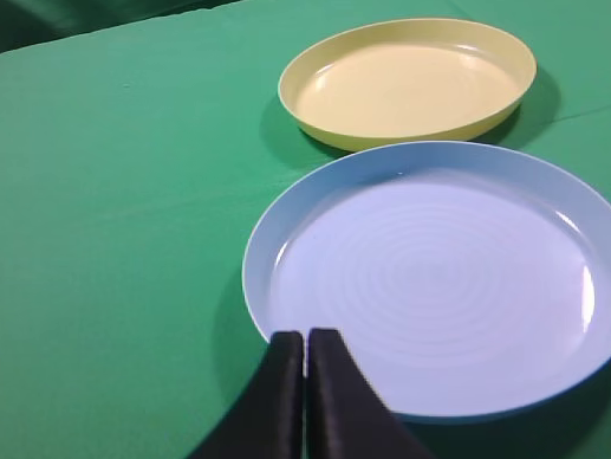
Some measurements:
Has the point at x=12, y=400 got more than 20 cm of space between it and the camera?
yes
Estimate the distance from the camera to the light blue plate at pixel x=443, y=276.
Around 31.7 cm.
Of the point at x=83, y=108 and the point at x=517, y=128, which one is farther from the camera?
The point at x=83, y=108.
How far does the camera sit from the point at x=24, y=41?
About 75.3 cm from the camera.
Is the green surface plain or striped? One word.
Plain
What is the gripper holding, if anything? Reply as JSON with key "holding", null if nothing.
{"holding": null}
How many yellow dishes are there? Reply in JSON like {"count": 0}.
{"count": 1}
